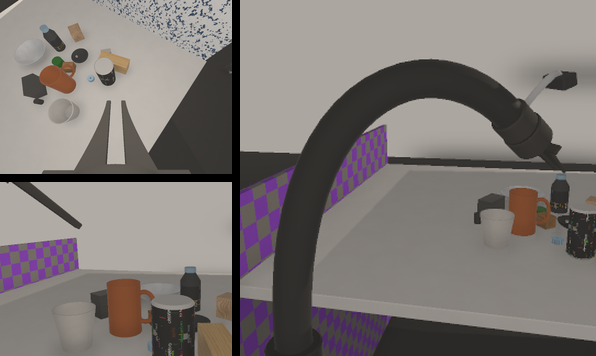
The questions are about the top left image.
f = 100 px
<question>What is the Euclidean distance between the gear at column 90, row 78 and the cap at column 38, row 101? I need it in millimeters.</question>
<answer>Around 227 mm</answer>
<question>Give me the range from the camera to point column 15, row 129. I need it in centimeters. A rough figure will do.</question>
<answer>Around 39 cm</answer>
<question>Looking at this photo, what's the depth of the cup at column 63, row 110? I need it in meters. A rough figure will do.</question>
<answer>Around 0.39 m</answer>
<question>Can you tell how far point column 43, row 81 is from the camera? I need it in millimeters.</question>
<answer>Around 341 mm</answer>
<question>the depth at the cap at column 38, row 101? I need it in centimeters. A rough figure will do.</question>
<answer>Around 39 cm</answer>
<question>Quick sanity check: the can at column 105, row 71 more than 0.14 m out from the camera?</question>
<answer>Yes</answer>
